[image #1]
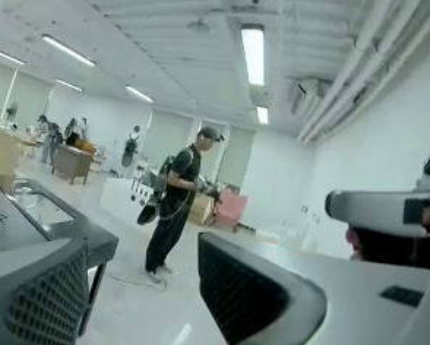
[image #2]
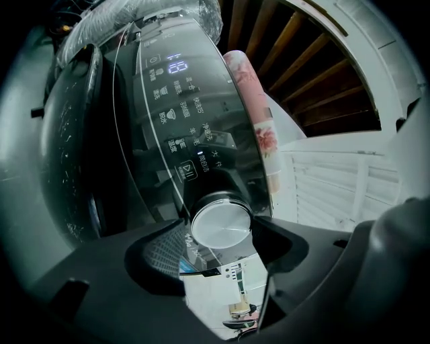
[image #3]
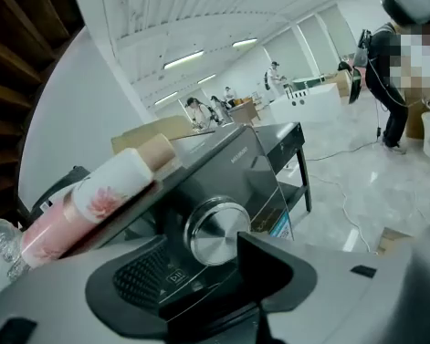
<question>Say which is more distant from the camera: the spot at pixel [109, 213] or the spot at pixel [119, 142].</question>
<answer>The spot at pixel [119, 142].</answer>
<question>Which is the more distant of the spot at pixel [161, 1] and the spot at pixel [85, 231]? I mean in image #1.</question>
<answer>The spot at pixel [161, 1].</answer>
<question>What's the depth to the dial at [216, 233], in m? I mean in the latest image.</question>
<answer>0.12 meters.</answer>
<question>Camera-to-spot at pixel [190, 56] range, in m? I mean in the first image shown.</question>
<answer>3.00 meters.</answer>
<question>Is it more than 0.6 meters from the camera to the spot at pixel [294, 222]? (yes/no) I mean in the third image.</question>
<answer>Yes.</answer>
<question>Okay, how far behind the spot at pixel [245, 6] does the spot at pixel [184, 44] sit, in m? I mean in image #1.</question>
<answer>0.91 meters.</answer>
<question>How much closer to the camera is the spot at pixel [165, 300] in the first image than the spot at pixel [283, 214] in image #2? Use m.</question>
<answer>0.87 meters.</answer>
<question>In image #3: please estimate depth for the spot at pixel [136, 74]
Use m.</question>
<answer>2.60 meters.</answer>
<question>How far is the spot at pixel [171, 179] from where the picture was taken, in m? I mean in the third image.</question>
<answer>0.13 meters.</answer>
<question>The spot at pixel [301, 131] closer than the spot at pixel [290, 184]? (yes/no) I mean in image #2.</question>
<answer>Yes.</answer>
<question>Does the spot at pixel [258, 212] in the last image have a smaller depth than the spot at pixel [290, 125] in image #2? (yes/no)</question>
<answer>Yes.</answer>
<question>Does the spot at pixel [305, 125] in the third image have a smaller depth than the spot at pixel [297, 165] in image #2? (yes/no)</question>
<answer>No.</answer>
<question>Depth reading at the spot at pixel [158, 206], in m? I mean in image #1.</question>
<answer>2.38 meters.</answer>
